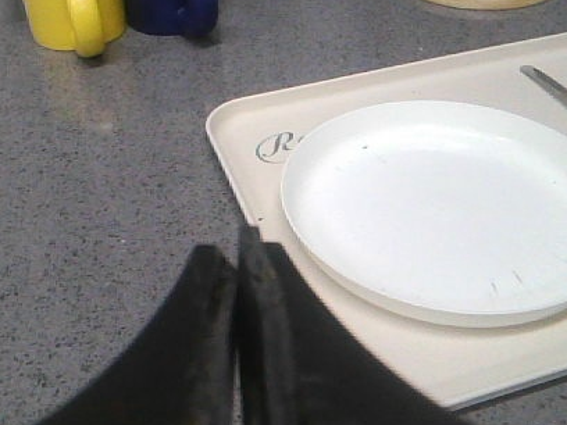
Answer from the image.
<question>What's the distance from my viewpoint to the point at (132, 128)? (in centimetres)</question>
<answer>48.3 cm.</answer>
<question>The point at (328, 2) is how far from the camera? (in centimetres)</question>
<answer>64.1 cm.</answer>
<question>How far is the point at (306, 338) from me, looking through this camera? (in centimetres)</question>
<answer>8.8 cm.</answer>
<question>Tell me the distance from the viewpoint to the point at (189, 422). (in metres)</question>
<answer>0.069 m.</answer>
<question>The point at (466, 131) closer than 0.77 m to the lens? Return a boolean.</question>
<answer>True</answer>
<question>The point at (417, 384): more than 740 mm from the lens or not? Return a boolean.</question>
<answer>False</answer>
